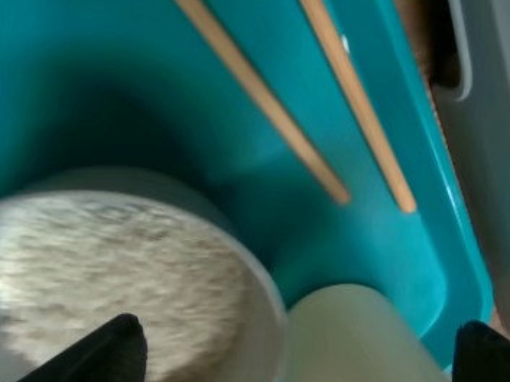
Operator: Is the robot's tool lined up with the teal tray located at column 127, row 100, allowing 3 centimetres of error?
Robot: no
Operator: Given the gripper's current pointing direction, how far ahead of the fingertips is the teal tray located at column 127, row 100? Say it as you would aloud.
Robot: nine centimetres
